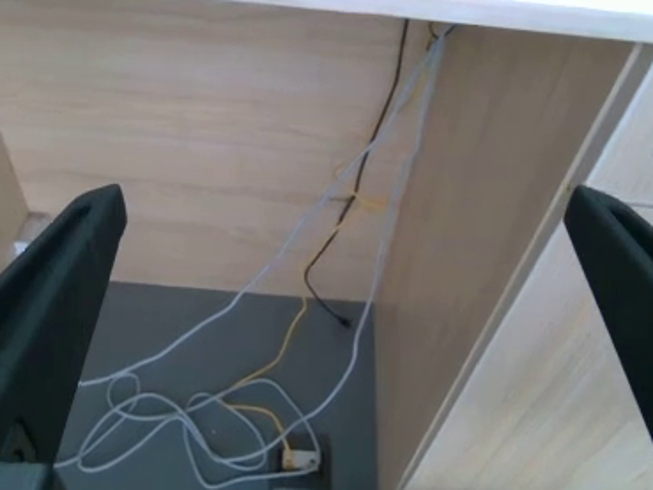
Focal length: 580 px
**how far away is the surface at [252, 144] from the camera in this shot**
1.022 m

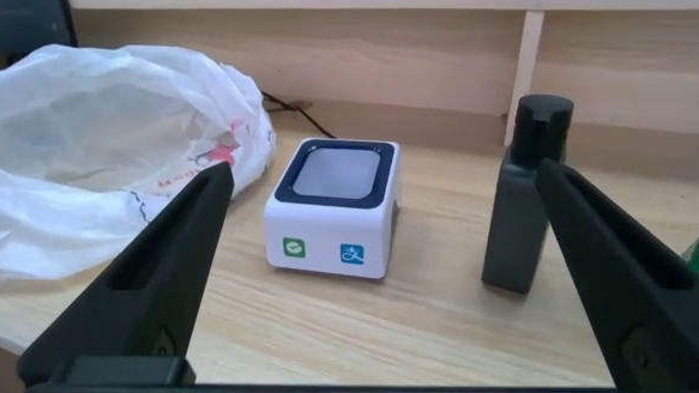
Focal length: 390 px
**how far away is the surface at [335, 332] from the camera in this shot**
0.272 m

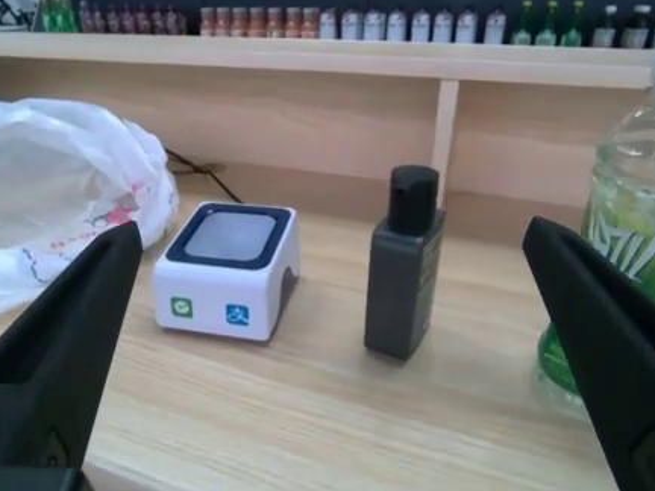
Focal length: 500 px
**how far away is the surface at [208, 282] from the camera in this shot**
0.367 m

